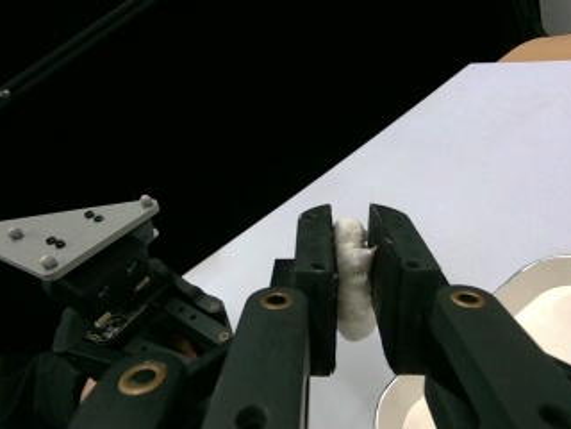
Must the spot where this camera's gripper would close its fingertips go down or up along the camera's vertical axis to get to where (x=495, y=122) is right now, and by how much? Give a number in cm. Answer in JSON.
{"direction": "up", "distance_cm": 10.2}

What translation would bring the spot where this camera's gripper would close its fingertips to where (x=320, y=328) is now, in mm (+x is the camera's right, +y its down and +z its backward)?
(-11, 18, 29)

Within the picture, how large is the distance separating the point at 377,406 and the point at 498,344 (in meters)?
0.17

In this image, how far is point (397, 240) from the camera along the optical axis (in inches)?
3.60

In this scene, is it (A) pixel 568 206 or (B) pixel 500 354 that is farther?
(A) pixel 568 206

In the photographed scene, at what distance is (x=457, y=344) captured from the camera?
0.06 metres

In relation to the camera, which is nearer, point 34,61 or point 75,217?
point 75,217

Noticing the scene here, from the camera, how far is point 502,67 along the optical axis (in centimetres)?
47.3

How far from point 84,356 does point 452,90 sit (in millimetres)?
508

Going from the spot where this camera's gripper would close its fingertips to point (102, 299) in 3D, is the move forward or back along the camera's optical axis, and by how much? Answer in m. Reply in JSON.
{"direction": "forward", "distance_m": 0.078}

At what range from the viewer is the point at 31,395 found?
0.29 m

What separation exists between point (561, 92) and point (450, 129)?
0.11 metres

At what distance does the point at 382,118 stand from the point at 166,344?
3.732ft

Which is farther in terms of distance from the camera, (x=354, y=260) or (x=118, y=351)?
(x=118, y=351)

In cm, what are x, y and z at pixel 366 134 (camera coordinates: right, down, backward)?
(26.2, -25.4, -122.6)

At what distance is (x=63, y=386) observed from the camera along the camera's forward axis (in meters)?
0.26

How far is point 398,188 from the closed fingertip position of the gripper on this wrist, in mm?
300

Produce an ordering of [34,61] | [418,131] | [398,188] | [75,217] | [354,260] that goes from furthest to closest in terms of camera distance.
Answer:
[34,61]
[418,131]
[398,188]
[75,217]
[354,260]

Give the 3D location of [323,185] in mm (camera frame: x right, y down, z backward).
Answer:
(51, -38, -506)

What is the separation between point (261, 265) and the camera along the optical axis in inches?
17.21

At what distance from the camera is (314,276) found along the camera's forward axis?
81mm

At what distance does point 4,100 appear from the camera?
960 millimetres

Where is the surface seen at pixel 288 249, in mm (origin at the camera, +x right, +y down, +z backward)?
(4, 39, -431)

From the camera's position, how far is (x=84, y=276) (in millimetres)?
179

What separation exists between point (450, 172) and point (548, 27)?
4.309 ft

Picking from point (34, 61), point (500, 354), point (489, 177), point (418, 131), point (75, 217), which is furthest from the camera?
point (34, 61)

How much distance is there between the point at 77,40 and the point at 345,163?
804 millimetres
